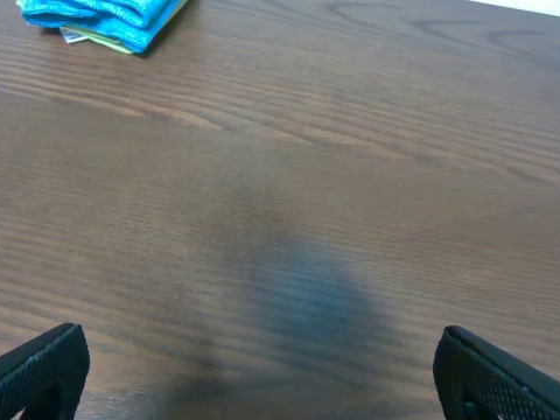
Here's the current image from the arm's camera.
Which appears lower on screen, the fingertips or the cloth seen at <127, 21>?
the fingertips
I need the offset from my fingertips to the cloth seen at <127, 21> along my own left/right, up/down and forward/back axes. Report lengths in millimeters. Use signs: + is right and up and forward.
[-113, 76, 292]
